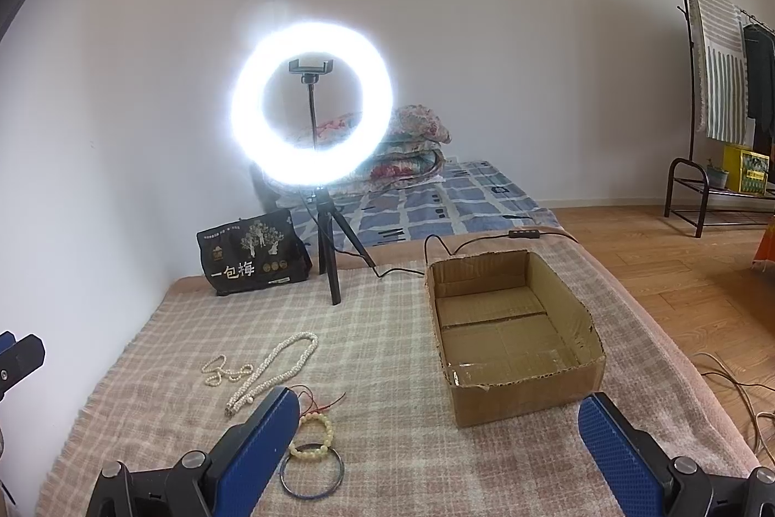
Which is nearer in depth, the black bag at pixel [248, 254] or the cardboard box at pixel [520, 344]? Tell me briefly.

The cardboard box, I think.

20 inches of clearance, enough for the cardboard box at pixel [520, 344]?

yes

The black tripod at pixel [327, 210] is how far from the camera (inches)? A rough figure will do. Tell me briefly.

Roughly 22 inches.

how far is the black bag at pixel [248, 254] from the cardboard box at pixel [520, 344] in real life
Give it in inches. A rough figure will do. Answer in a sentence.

They're about 21 inches apart.

